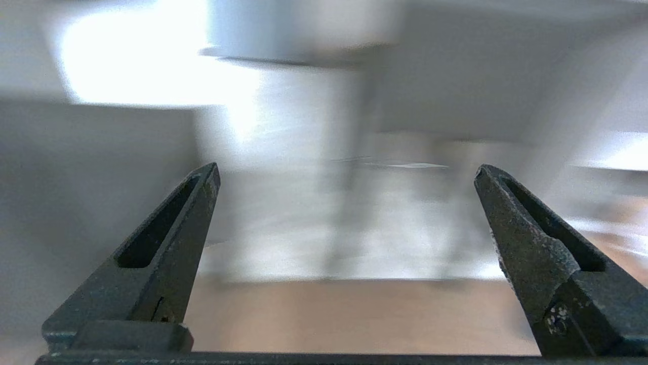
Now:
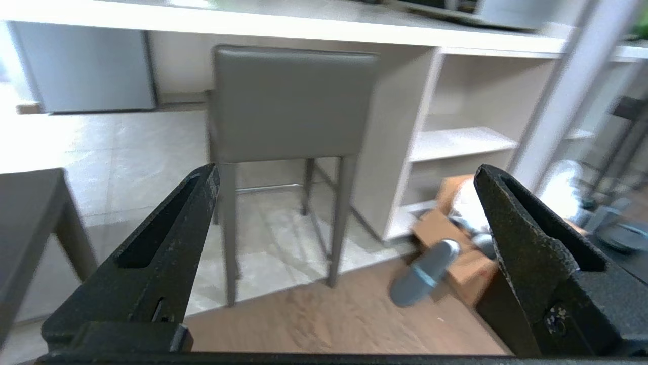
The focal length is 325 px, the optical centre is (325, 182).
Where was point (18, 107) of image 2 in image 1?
[203, 49]
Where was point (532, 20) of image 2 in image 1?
out of view
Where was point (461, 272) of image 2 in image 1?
out of view
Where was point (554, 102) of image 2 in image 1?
out of view
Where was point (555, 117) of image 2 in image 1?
out of view
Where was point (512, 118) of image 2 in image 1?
out of view
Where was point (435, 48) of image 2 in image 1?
out of view
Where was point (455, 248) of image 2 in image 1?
out of view
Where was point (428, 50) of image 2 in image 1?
out of view
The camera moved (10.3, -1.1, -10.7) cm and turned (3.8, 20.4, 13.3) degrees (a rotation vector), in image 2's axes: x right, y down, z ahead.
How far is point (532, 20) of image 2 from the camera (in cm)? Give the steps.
In image 1: out of view, so can't triangulate
Depth ≈ 101.6 cm
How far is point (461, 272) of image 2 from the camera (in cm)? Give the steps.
In image 1: out of view, so can't triangulate
Depth ≈ 102.5 cm
